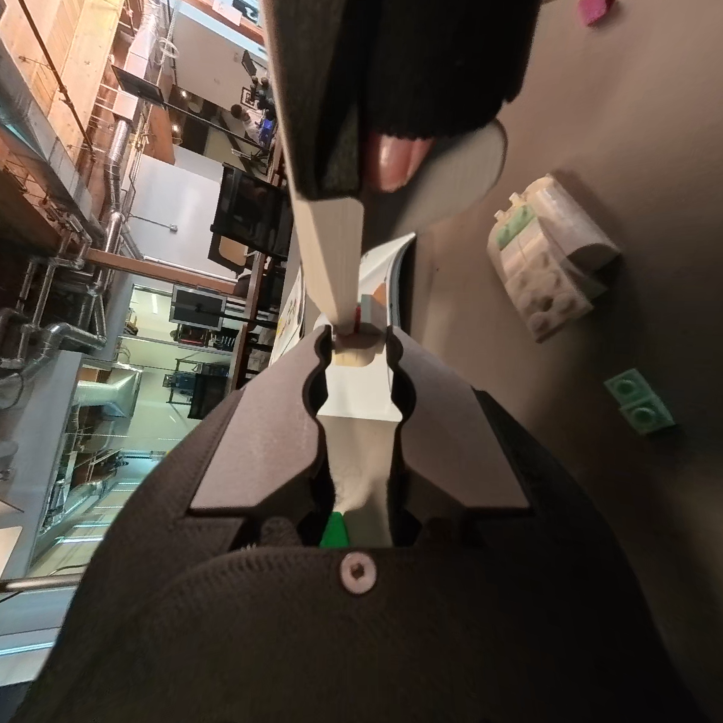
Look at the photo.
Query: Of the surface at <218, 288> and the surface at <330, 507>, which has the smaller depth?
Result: The surface at <330, 507>.
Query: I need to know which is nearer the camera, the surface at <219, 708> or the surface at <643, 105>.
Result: The surface at <219, 708>.
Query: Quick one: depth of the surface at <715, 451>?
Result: ~0.073 metres.
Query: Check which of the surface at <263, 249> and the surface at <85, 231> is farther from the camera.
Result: The surface at <85, 231>.
